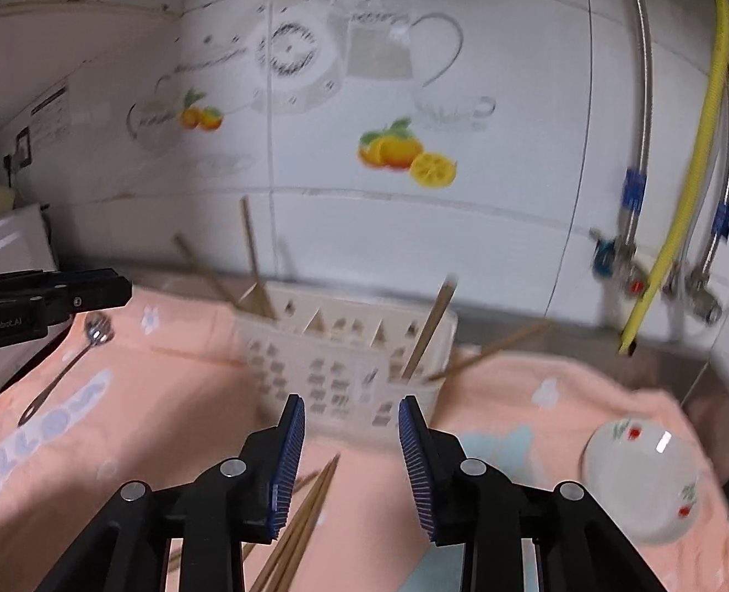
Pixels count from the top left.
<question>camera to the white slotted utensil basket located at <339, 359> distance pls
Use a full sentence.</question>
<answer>By my estimate, the white slotted utensil basket located at <339, 359> is 10.6 inches from the camera.</answer>
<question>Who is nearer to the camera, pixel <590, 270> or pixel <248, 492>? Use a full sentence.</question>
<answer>Measured from the camera, the closer of pixel <590, 270> and pixel <248, 492> is pixel <248, 492>.</answer>
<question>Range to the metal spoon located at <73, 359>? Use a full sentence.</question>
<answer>Along the camera's viewing axis, the metal spoon located at <73, 359> is 15.6 inches out.</answer>
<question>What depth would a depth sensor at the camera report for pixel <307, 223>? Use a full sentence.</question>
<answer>The range from the camera to pixel <307, 223> is 14.6 inches.</answer>
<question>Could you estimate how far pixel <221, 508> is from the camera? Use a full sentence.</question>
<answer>Pixel <221, 508> lies at roughly 2.3 inches from the camera.</answer>
